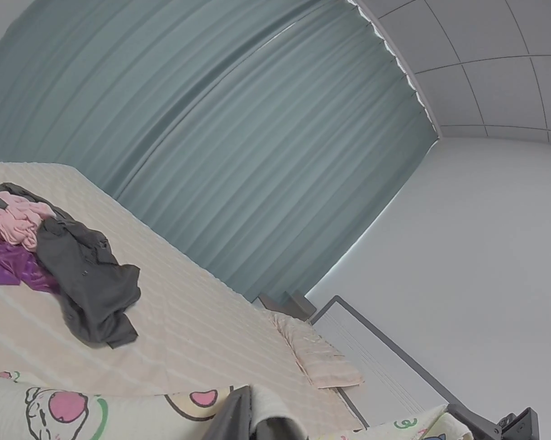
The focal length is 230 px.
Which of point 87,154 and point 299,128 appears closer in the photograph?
point 87,154

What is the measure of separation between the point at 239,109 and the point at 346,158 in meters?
0.926

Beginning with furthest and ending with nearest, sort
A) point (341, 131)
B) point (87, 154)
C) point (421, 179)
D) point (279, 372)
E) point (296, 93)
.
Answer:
1. point (421, 179)
2. point (341, 131)
3. point (296, 93)
4. point (87, 154)
5. point (279, 372)

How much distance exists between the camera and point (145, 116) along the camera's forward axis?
4.444 feet

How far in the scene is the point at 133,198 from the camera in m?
1.405

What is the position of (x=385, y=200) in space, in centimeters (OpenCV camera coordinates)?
(104.2, -21.2, 217.0)

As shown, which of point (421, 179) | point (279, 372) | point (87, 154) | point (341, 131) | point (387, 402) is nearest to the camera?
point (279, 372)

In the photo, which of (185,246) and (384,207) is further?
(384,207)

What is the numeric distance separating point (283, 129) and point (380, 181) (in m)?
1.020

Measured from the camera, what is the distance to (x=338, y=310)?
1.669 meters

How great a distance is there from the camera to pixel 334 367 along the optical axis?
3.604ft

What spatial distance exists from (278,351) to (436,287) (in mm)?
1068

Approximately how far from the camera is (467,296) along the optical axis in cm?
111.6

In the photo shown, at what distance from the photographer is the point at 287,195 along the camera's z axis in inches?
71.09

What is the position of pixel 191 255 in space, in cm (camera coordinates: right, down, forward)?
(-60.5, 24.1, 161.2)

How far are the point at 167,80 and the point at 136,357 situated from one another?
5.298ft

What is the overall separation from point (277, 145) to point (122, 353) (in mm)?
1601

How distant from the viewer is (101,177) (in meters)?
1.306

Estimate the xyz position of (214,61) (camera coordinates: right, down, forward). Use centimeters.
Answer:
(-38.0, -109.1, 144.1)

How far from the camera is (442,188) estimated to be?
1.846 metres

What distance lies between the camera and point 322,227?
77.71 inches

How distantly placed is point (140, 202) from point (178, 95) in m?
0.744

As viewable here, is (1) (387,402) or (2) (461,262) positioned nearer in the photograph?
(1) (387,402)
